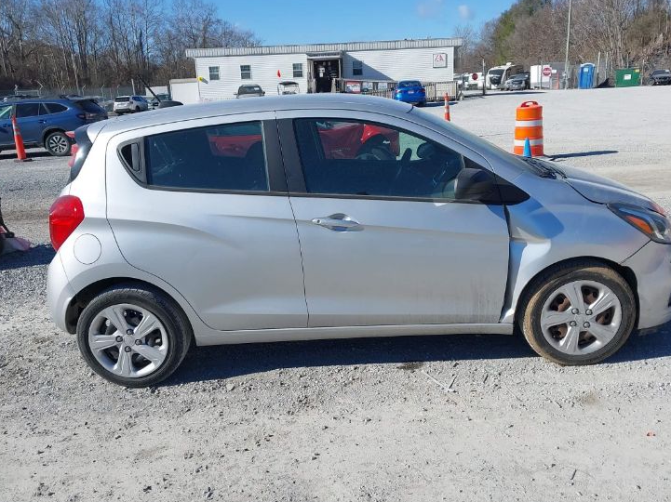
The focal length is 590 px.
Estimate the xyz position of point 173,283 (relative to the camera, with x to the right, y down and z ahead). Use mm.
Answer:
(-996, 197, 3689)

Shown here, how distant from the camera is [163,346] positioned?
382 centimetres

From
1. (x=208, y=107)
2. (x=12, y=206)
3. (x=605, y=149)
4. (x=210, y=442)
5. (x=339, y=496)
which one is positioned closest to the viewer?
(x=339, y=496)

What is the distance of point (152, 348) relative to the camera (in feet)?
12.5

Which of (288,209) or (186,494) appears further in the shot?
(288,209)

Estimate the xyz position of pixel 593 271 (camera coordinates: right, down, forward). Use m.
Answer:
(1.60, 0.13, 3.61)

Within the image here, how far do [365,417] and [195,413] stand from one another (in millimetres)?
1024

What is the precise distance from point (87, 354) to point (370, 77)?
49833 millimetres

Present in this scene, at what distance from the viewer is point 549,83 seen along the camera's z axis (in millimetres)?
56705

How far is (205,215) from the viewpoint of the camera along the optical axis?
3.61m

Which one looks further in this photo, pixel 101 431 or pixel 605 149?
pixel 605 149

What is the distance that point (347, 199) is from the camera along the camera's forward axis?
361 centimetres

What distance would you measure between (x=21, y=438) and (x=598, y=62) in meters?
64.0

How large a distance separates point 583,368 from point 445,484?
1479 millimetres

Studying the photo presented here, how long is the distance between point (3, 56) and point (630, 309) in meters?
89.5

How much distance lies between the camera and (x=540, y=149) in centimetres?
1143

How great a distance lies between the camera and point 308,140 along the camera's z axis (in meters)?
3.72

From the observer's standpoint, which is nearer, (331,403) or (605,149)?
(331,403)

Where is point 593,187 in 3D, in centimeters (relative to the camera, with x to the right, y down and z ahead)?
(173, -43, 392)

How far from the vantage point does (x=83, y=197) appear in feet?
12.1

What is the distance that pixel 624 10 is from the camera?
2837 inches

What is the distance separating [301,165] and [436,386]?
1621mm

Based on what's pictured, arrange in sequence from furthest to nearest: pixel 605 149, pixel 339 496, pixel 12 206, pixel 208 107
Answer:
pixel 605 149, pixel 12 206, pixel 208 107, pixel 339 496
